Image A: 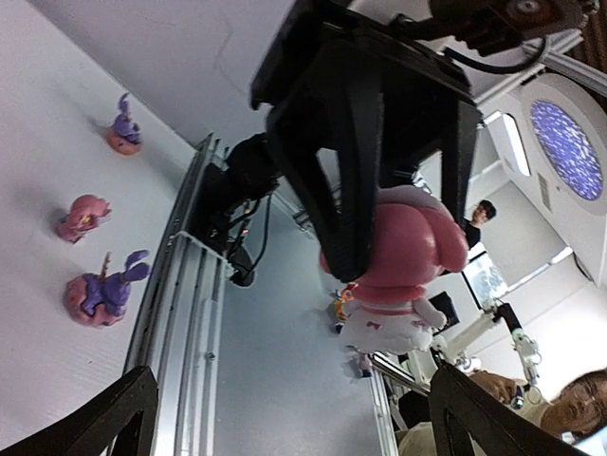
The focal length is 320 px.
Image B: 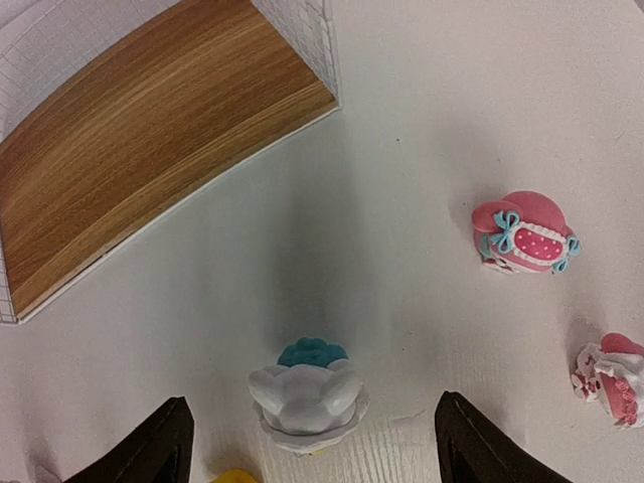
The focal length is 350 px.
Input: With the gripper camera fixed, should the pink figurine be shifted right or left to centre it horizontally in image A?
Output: Left
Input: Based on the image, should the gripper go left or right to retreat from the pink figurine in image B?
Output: Left
